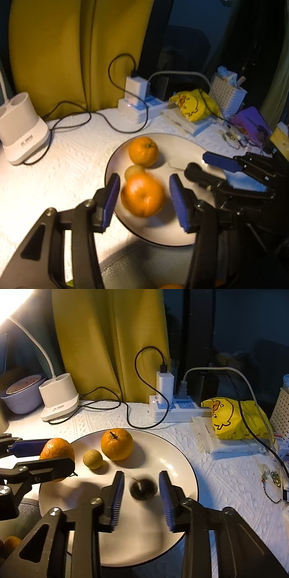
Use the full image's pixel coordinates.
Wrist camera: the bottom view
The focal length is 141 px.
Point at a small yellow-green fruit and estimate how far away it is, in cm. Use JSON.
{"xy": [92, 459], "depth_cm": 16.5}
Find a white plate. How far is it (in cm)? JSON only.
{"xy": [177, 453], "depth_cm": 16.8}
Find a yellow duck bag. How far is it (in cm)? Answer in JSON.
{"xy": [232, 418], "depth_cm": 17.6}
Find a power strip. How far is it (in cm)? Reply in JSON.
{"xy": [177, 408], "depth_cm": 25.5}
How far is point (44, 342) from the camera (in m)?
0.212
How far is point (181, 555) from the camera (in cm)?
9.9
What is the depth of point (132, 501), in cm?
14.4
